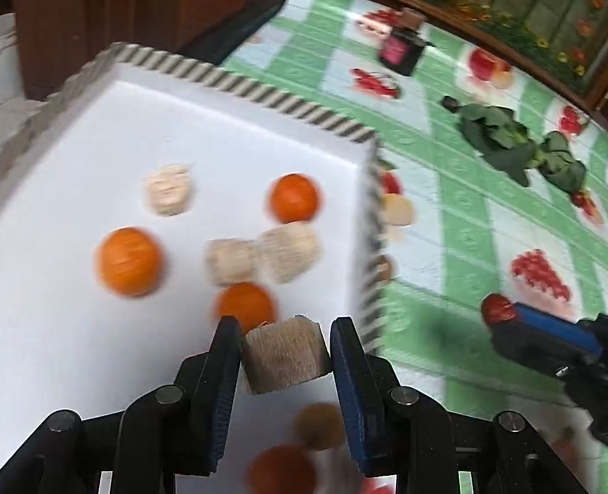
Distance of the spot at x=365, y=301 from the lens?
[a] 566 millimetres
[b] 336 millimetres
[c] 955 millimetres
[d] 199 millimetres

d

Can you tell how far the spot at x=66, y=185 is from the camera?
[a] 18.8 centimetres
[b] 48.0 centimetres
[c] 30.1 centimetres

a

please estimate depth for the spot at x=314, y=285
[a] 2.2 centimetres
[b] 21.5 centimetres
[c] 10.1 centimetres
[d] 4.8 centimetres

b

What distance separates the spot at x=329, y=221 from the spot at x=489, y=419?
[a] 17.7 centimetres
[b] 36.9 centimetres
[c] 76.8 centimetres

a

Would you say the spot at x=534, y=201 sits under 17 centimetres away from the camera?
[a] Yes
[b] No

b

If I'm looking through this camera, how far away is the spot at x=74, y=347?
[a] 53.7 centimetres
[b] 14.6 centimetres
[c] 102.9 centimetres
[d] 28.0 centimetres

b

